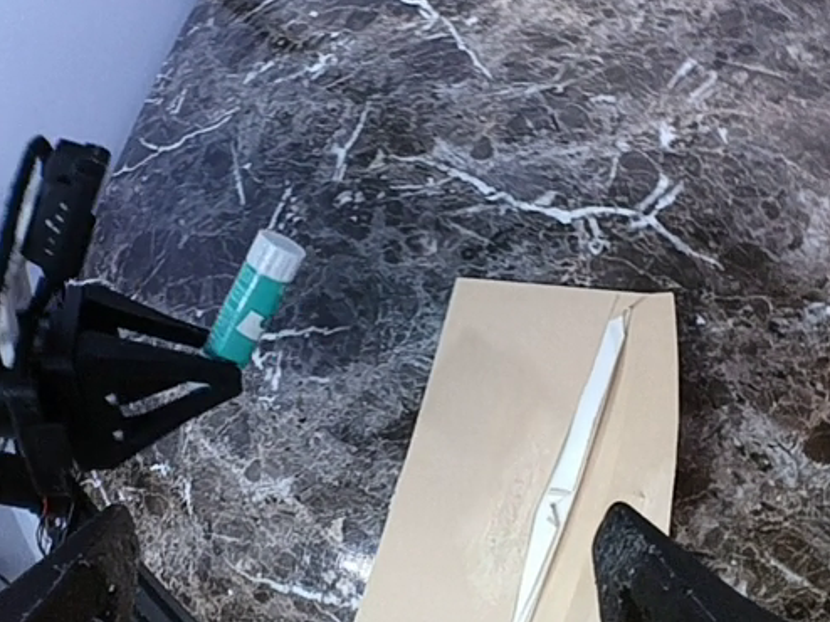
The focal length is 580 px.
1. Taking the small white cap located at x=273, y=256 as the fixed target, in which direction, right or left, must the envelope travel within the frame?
Left.
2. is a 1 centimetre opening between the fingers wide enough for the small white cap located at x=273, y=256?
Nope.
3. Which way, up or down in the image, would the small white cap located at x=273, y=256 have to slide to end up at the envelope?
Down.
